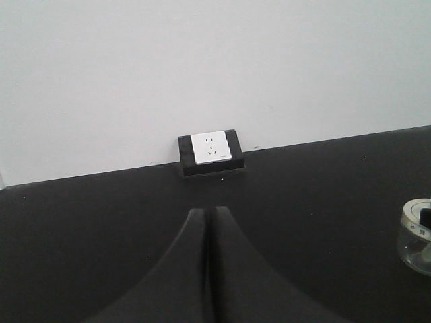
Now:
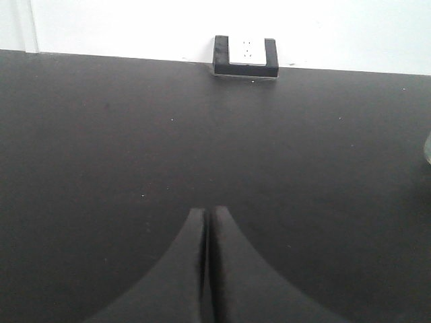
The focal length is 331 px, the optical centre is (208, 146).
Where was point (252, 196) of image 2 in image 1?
out of view
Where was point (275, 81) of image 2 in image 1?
[244, 173]
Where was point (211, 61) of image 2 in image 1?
[178, 160]
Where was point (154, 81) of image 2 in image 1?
[125, 201]
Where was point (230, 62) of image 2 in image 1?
[197, 163]
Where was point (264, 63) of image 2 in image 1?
[229, 157]
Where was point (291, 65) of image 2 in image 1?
[256, 148]
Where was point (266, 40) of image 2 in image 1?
[226, 132]
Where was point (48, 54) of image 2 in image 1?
[14, 188]
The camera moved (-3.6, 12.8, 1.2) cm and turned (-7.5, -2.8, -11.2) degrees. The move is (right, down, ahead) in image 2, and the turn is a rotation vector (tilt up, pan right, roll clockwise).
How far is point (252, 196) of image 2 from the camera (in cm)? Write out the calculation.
Same point in image 1: out of view, so can't triangulate
Estimated depth: about 37.4 cm
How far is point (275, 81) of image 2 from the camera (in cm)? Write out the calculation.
Same point in image 1: (244, 173)
Lens distortion: small
Corrected for the turn = (244, 173) rotated by (7.5, 2.8, 11.2) degrees = (258, 138)
Disparity in y = 138 - 81 = 57 px
Pixels from centre = 138 - 146 = -8 px
Depth = (focal length * move down - pixels from centre * move ahead) / disparity = (331 * 12.8 - (-8) * 1.2) / 57 = (4236.8 - (-9.6)) / 57 = 4246.4 / 57 = 74.5 cm
